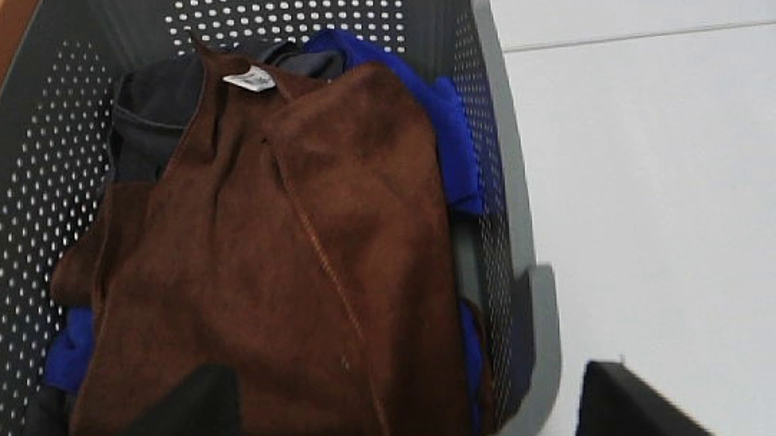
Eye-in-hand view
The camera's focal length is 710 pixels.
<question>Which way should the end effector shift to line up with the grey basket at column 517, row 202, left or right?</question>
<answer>right</answer>
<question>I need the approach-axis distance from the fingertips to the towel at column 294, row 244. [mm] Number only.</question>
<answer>247</answer>
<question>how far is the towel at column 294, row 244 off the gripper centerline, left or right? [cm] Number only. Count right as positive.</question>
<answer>-5.6</answer>
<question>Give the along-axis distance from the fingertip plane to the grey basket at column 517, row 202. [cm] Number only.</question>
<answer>19.9</answer>
